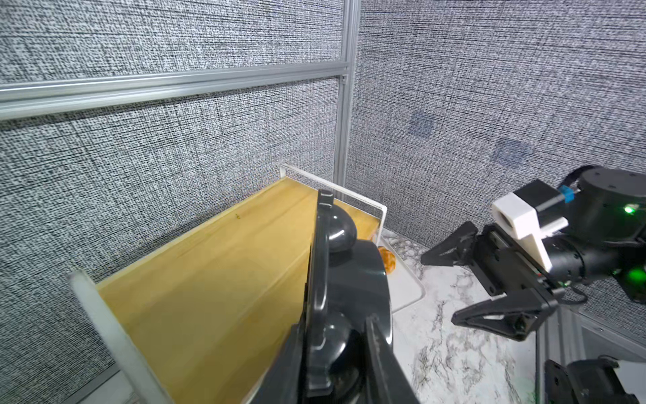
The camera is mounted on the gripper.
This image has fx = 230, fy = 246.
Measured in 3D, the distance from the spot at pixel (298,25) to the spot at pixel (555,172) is 70 centimeters.
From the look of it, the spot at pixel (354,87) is 74 centimeters from the camera.
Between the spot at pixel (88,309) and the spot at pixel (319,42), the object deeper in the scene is the spot at pixel (319,42).
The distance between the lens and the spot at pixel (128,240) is 43 centimeters.
